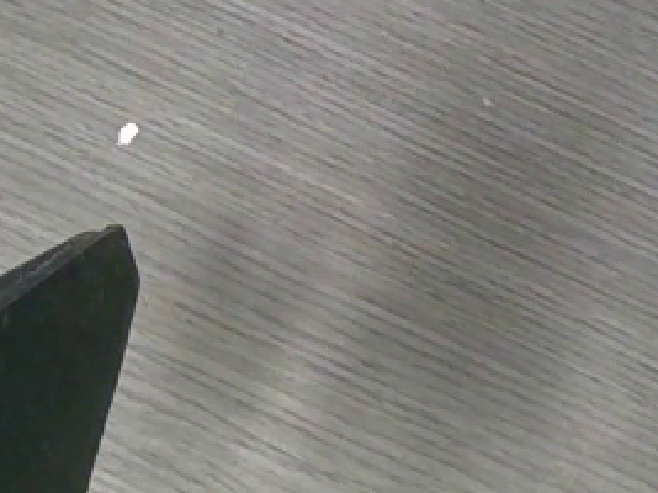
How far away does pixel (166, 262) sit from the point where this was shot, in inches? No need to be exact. 10 in
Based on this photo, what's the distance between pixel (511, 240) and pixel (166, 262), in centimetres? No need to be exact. 8 cm
